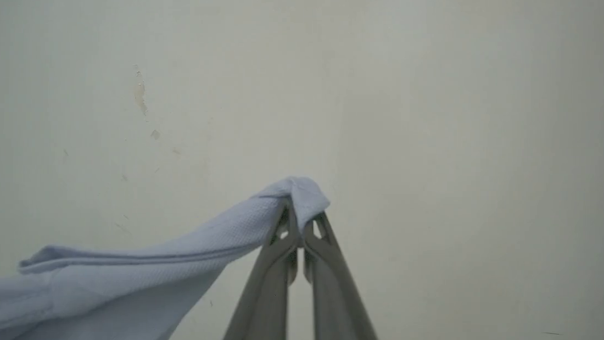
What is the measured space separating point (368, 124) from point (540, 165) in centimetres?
31.8

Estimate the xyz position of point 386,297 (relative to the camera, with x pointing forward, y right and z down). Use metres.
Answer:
(0.491, 0.154, 0.232)

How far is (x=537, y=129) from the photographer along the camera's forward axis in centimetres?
47.1

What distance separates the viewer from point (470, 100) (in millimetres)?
474

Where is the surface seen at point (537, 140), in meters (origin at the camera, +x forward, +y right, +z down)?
(0.472, 0.421, -0.053)

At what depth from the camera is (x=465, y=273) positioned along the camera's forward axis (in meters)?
0.490

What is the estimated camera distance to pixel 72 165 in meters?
0.507

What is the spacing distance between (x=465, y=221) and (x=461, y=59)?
0.288 meters

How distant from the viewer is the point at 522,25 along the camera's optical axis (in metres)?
0.455

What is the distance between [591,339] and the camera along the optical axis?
48.9 centimetres

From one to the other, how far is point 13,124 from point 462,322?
0.932 metres

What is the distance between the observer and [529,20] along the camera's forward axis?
45.4 centimetres

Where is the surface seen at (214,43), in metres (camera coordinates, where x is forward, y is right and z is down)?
(0.487, -0.157, -0.228)

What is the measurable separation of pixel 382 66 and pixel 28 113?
0.675 metres

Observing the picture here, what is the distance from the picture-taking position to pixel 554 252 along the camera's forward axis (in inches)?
18.94

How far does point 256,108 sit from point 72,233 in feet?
1.391

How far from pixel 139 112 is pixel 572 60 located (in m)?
0.786

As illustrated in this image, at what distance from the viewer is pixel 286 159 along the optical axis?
1.623 ft
